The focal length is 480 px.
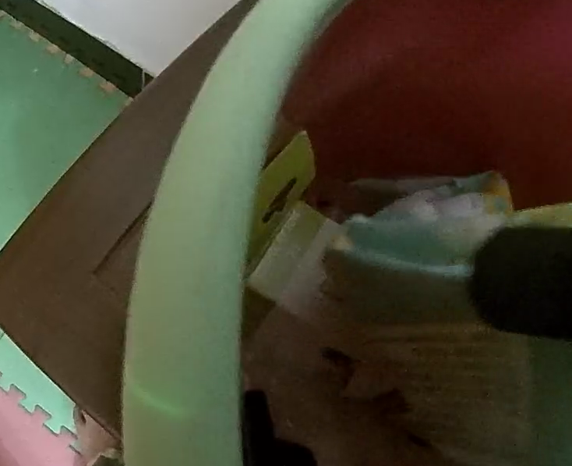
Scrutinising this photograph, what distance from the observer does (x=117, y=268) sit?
282 mm

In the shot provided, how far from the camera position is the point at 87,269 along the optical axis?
27.7 centimetres

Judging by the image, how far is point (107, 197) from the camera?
29.2 centimetres

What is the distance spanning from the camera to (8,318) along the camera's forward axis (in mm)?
258

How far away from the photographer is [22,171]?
75.2 cm

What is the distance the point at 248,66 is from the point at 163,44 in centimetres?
63.8

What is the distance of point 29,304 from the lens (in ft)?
0.863

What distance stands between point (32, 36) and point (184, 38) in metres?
0.442

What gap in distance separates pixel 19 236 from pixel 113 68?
602 millimetres

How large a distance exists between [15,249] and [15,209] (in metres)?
0.554

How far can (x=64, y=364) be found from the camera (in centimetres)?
25.8

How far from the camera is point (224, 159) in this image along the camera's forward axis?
2.67 inches

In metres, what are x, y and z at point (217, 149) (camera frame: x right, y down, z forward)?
(-0.010, -0.012, 0.068)

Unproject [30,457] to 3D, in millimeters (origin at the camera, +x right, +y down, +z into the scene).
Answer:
(-421, 374, 652)

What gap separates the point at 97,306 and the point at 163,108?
0.143 meters

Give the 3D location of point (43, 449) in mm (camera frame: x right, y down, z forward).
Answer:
(-398, 360, 661)

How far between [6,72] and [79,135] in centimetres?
21.8

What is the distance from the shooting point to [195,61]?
0.336 m
